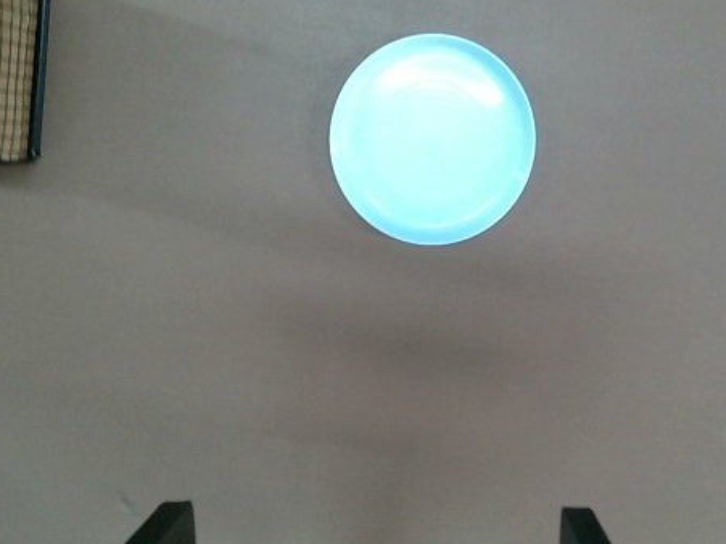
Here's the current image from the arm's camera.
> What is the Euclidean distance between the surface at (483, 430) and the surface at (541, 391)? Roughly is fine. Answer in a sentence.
The distance of the surface at (483, 430) from the surface at (541, 391) is about 73 mm.
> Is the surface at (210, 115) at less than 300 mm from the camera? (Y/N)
N
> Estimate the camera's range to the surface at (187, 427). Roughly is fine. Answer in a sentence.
The photo places the surface at (187, 427) at a depth of 662 mm.
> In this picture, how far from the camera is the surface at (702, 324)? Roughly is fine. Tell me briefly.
The camera depth at the surface at (702, 324) is 597 mm.
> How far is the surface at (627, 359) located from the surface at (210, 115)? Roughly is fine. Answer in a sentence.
In the real scene, the surface at (627, 359) and the surface at (210, 115) are separated by 469 mm, point to point.
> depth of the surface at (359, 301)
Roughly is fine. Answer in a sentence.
The z-distance from the camera to the surface at (359, 301) is 617 mm.
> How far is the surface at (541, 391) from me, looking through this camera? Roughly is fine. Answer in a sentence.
In this image, the depth of the surface at (541, 391) is roughly 626 mm.
